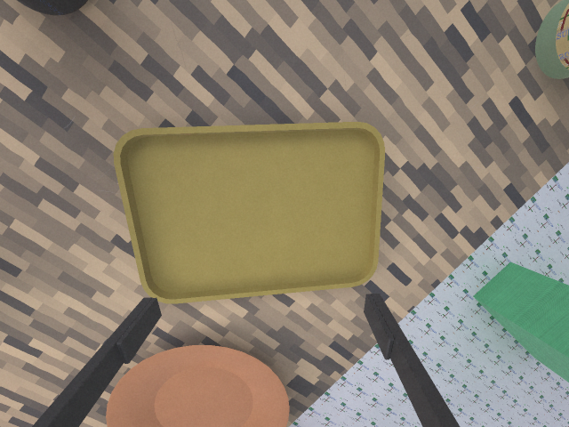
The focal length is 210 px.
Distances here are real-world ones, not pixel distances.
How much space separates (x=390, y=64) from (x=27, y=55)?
1.006ft

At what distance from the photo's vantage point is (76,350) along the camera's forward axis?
0.770 feet

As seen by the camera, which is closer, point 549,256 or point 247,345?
point 247,345

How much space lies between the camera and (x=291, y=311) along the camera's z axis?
0.816 feet

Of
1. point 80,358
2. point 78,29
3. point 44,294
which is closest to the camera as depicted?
point 78,29

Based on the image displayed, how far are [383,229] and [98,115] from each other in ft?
0.968

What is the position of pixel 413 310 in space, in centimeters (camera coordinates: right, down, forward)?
(83.8, 63.1, 138.2)

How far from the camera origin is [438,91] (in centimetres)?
20.7

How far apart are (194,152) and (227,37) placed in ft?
0.329

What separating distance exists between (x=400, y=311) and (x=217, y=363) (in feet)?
0.745

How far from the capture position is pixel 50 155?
0.189 metres

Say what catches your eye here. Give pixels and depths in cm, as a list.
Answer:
- tray (252, 207): 21.3 cm
- plate (199, 391): 25.8 cm

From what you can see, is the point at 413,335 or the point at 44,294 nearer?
the point at 44,294

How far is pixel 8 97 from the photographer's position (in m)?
0.177

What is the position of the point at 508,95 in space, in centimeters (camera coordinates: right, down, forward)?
(22.6, -11.9, 21.5)

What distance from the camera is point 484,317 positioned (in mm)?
1448

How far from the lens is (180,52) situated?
0.181m

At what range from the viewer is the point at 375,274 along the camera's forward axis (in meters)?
0.248
